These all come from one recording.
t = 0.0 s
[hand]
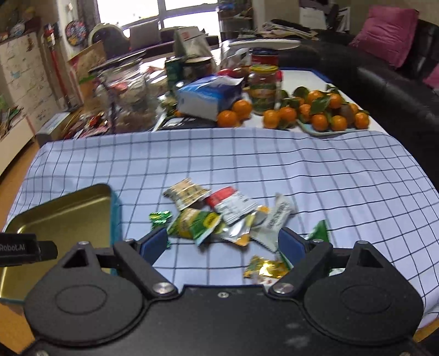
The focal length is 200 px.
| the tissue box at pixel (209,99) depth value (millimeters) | 398 |
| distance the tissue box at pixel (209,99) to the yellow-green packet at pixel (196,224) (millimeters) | 271 |
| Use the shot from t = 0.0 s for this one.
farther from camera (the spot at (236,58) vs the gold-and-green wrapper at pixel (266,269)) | spot at (236,58) |
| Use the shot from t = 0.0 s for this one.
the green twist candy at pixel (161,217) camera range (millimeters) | 272 |
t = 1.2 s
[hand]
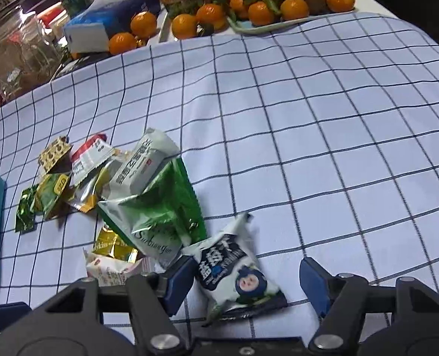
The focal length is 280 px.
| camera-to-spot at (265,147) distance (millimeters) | 226 |
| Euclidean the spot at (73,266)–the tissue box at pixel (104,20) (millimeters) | 343 |
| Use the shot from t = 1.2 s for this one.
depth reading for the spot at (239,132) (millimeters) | 244 |
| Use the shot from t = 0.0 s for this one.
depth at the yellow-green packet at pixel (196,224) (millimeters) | 243 |
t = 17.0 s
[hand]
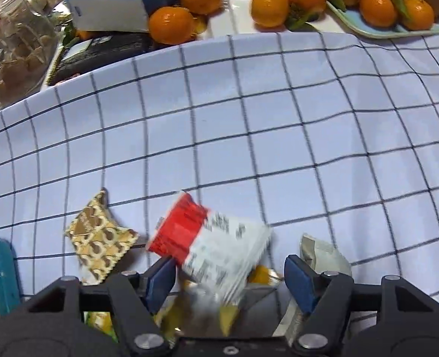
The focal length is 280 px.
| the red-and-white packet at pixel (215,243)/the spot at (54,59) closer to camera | red-and-white packet at pixel (215,243) |
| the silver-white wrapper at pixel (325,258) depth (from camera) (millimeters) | 132 |
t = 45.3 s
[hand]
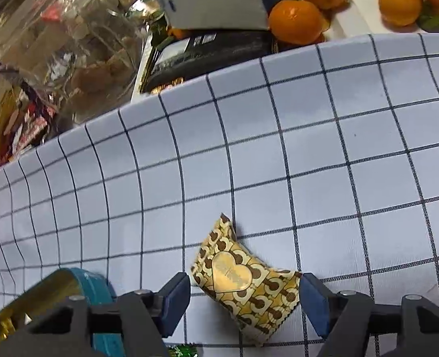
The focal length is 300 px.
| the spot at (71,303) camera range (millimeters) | 80 |
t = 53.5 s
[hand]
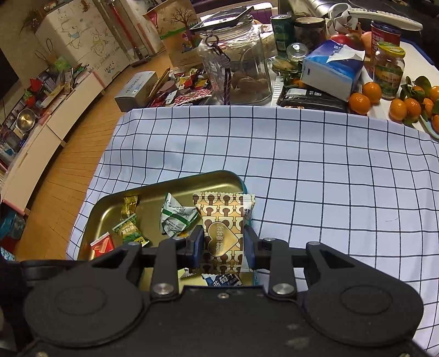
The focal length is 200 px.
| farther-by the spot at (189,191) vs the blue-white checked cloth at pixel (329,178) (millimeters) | 58 |
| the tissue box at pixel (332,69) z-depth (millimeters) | 283 |
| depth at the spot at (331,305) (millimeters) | 44 |
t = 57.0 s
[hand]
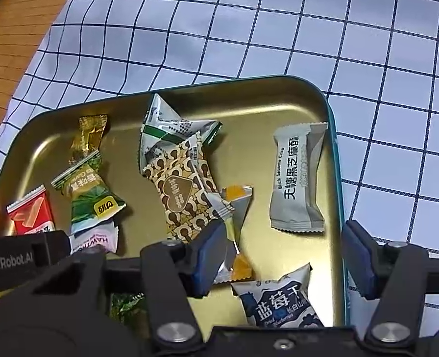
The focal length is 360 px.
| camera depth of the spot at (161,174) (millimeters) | 257 |
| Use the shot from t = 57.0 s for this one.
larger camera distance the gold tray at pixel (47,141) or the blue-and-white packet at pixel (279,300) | gold tray |
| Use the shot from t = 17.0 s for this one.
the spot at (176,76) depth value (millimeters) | 221 |
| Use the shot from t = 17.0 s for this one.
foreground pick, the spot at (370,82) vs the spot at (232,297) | spot at (232,297) |
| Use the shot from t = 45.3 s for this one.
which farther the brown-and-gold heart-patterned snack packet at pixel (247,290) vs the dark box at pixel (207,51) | dark box |
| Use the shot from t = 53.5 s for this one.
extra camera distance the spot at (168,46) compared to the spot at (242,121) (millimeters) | 172 |
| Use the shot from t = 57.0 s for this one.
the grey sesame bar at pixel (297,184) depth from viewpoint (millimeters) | 228 |
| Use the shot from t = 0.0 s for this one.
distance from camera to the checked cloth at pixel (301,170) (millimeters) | 329 |
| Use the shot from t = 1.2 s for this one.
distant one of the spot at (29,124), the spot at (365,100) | spot at (29,124) |
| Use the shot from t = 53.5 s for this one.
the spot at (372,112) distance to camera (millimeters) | 294 |
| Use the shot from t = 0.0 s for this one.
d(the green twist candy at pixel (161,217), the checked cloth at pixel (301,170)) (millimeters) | 237 |
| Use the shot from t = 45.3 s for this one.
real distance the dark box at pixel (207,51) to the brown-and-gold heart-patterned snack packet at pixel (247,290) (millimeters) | 201 |
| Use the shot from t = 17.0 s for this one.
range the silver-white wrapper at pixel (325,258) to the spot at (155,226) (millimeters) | 117 |
